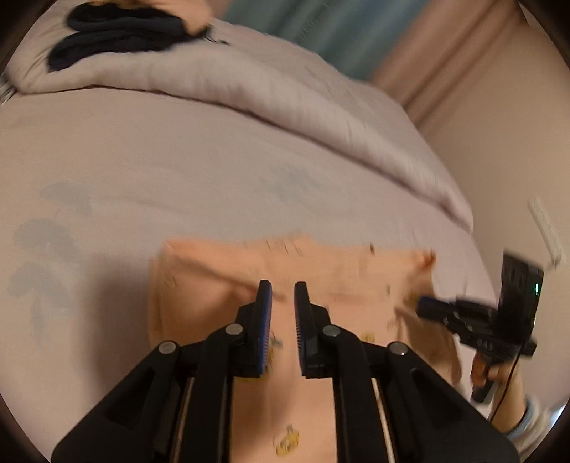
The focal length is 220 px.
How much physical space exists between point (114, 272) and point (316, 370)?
0.154 metres

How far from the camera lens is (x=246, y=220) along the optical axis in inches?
8.42

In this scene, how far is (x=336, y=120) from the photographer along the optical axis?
0.357 metres

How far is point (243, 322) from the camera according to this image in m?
0.083

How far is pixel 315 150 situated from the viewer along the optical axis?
0.366 m

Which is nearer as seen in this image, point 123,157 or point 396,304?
point 123,157

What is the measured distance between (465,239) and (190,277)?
897 mm

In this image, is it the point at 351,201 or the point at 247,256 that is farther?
the point at 351,201

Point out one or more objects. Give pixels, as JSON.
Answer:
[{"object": "plain cream wall", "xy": [505, 142]}]

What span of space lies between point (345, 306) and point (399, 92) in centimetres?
137.1

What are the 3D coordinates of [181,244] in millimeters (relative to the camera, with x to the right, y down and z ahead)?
(-81, 10, 155)

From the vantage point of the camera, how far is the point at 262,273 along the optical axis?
0.601 ft

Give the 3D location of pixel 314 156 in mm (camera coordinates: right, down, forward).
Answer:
(48, -125, 350)

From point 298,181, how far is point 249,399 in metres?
0.258

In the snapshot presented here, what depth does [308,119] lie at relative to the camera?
1.122 feet

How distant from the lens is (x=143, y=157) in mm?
191

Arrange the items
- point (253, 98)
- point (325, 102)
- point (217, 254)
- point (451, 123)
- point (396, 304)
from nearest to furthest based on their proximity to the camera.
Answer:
point (217, 254), point (396, 304), point (253, 98), point (325, 102), point (451, 123)

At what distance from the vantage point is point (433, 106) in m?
1.059
